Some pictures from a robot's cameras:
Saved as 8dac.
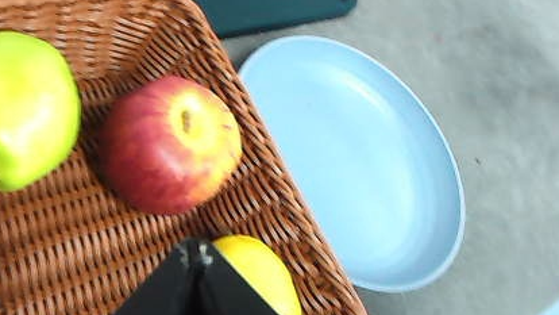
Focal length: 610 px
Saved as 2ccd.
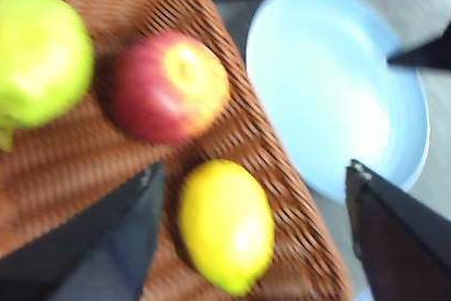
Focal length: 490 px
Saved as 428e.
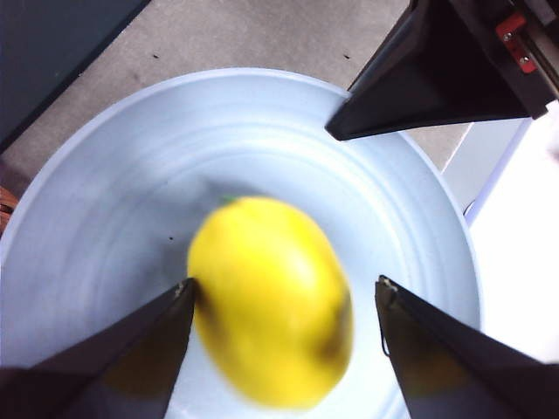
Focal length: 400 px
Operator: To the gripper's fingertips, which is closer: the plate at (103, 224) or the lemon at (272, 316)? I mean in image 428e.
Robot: lemon
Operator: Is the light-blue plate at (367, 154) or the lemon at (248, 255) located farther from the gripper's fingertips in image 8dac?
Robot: light-blue plate
